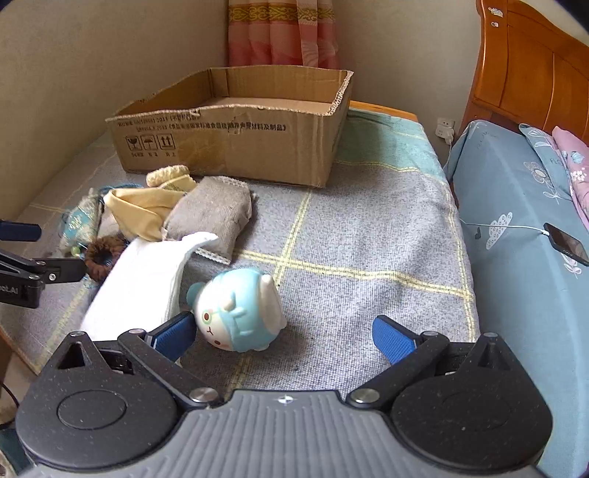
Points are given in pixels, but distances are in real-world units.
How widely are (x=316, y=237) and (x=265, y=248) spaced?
0.136 feet

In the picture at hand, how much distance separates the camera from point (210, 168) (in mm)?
261

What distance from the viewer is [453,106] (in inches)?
37.58

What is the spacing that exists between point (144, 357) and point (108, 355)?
21mm

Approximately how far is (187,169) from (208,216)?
8.0 cm

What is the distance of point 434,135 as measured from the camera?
1.096m

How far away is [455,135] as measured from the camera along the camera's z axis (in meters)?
1.023

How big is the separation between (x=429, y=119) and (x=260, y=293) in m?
1.325

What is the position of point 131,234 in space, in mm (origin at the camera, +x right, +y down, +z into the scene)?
(-129, -15, 202)

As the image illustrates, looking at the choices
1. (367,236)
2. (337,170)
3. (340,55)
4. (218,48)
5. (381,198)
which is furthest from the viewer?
(340,55)

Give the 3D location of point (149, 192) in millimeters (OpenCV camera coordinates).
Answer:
(-113, -50, 203)

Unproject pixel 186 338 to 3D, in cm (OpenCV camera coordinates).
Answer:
(-4.5, 3.9, 11.4)

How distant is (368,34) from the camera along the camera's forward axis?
84.4 cm

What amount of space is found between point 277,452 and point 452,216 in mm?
270

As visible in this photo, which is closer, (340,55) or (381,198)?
(381,198)

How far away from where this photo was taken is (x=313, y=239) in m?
0.217

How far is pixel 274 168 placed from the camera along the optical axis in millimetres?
244

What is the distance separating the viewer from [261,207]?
0.244 m

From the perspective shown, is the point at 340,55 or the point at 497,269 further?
the point at 340,55

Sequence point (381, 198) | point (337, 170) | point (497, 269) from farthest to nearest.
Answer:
1. point (497, 269)
2. point (337, 170)
3. point (381, 198)

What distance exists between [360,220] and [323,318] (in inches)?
3.94

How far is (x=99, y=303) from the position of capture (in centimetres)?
14.9

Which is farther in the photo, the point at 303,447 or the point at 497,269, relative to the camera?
the point at 497,269
